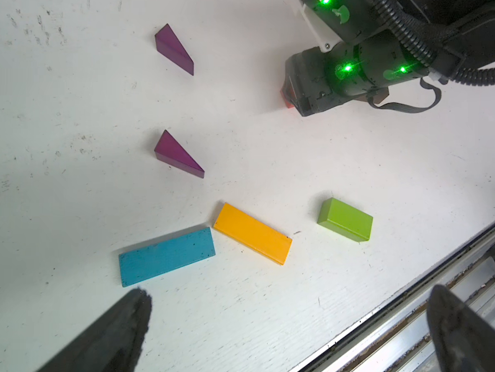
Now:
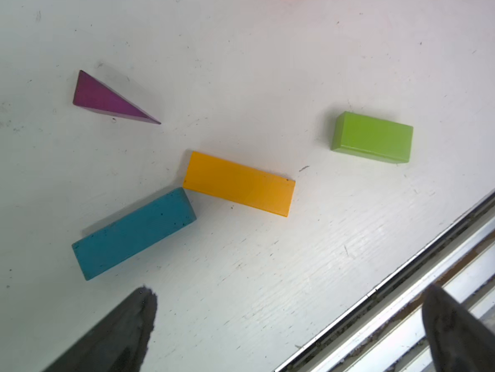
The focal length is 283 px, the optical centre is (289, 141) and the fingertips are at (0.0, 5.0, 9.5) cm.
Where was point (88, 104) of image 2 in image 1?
[163, 152]
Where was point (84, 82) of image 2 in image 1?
[165, 137]
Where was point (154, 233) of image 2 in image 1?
[185, 258]
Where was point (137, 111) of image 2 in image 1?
[196, 165]
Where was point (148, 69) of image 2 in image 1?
[202, 138]
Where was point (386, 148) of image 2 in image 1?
[356, 227]
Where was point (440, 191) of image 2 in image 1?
[386, 268]
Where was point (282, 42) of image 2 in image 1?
[295, 143]
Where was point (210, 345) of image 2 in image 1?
[204, 366]
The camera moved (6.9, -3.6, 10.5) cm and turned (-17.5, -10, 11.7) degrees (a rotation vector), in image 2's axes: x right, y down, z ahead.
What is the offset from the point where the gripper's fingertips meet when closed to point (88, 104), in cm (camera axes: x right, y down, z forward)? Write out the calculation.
In image 1: (163, 152)
Lens distortion: small
With the camera's turn undone = (163, 152) rotated by (17.5, 10, -11.7) degrees = (212, 86)
Parallax in x = 212 - 88 = 124 px
Pixels from centre = 212 - 289 = -77 px
Depth = (focal length * move right - pixels from centre * move ahead) / parallax = (283 * 6.9 - (-77) * 10.5) / 124 = (1952.7 - (-808.5)) / 124 = 2761.2 / 124 = 22.3 cm
Right of the camera ~ -15.9 cm
Down from the camera ~ -2.7 cm
Offset = (right, down, depth) - fingertips = (-15.9, -2.7, 22.3) - (0.0, 5.0, 9.5) = (-15.9, -7.7, 12.8) cm
Between the fingers? no
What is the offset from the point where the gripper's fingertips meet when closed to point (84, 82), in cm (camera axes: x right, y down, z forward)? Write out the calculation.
In image 1: (165, 137)
Lens distortion: small
With the camera's turn undone = (165, 137) rotated by (17.5, 10, -11.7) degrees = (210, 71)
Parallax in x = 210 - 84 = 126 px
Pixels from centre = 210 - 289 = -79 px
Depth = (focal length * move right - pixels from centre * move ahead) / parallax = (283 * 6.9 - (-79) * 10.5) / 126 = (1952.7 - (-829.5)) / 126 = 2782.2 / 126 = 22.1 cm
Right of the camera ~ -16.1 cm
Down from the camera ~ -4.3 cm
Offset = (right, down, depth) - fingertips = (-16.1, -4.3, 22.1) - (0.0, 5.0, 9.5) = (-16.1, -9.3, 12.6) cm
Between the fingers? no
